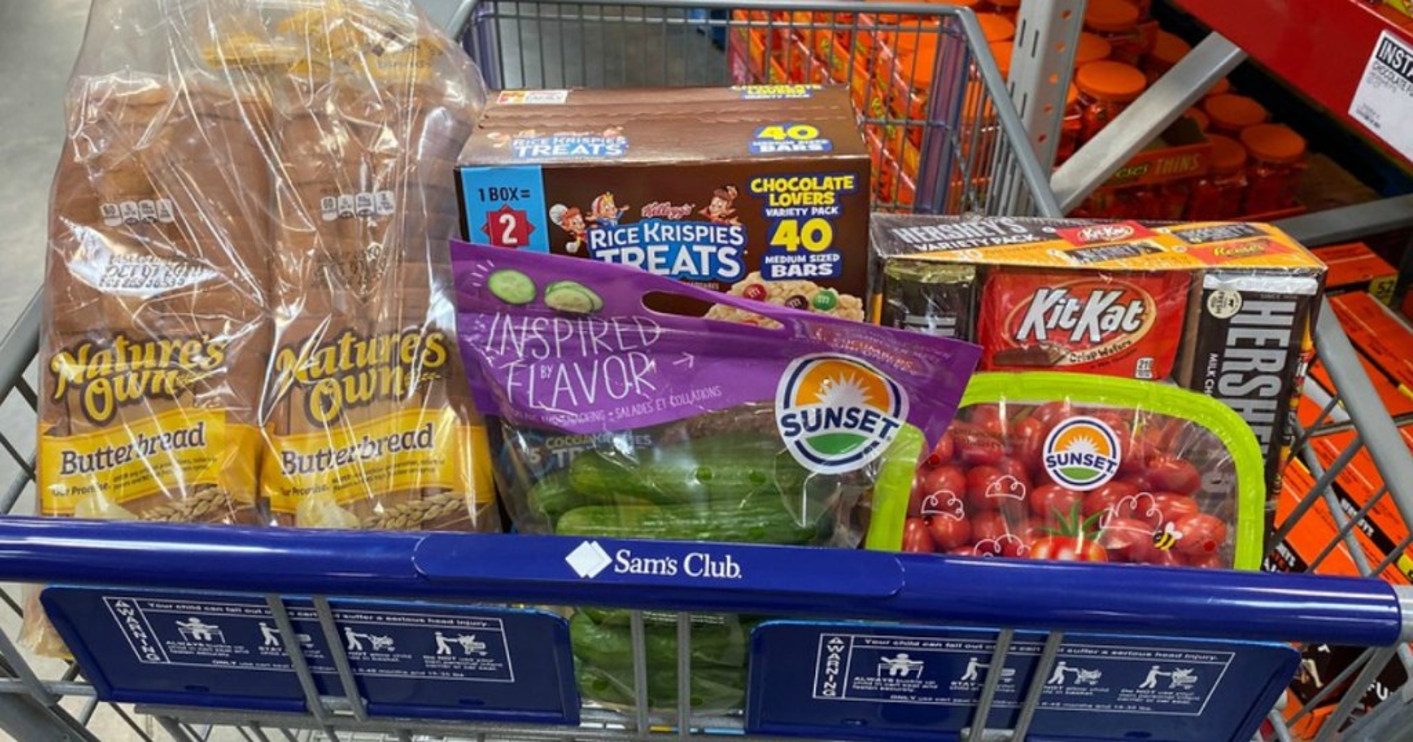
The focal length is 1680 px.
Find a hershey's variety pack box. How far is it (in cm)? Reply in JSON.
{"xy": [1117, 304], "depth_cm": 95.8}
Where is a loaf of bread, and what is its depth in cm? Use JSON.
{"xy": [157, 306], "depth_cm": 95.6}
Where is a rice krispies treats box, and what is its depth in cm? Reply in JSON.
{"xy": [683, 186], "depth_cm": 90.6}
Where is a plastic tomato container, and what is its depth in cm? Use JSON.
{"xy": [1090, 476], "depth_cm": 91.0}
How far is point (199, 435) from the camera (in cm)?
92.6
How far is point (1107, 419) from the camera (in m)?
0.930
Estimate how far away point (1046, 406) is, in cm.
93.9
